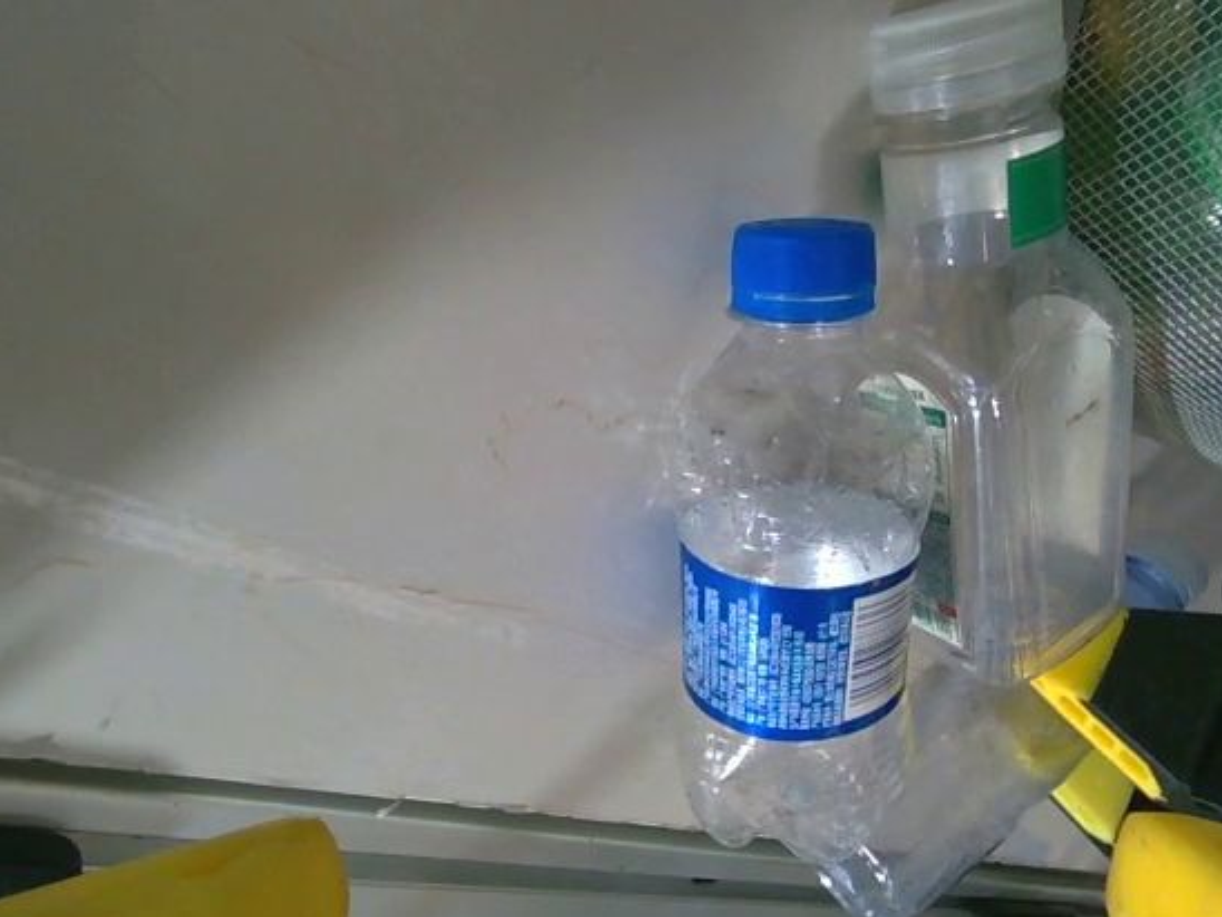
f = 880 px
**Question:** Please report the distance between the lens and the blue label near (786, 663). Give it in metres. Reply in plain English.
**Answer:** Seen from the camera, the blue label near (786, 663) lies at a depth of 0.195m.

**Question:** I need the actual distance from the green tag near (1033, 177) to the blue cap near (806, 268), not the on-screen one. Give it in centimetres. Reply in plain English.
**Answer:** Taking depth into account, the green tag near (1033, 177) and the blue cap near (806, 268) are 5.7cm apart.

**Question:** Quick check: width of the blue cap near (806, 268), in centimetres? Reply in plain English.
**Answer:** To grasp the blue cap near (806, 268), the gripper must open about 2.1cm.

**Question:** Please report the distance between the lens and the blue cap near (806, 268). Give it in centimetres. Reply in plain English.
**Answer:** The distance from the camera to the blue cap near (806, 268) is 17.8cm.

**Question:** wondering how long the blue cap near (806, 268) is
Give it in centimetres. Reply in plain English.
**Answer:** The actual length of the blue cap near (806, 268) is close to 3.0cm.

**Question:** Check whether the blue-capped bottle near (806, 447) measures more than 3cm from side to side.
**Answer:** yes

